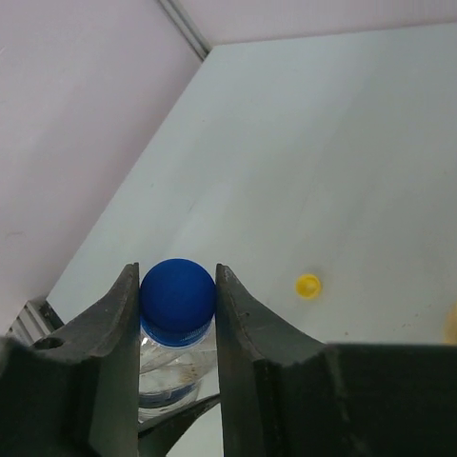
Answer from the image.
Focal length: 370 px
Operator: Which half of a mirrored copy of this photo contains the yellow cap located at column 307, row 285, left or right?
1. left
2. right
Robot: 1
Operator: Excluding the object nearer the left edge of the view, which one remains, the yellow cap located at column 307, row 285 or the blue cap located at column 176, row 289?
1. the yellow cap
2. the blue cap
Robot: 1
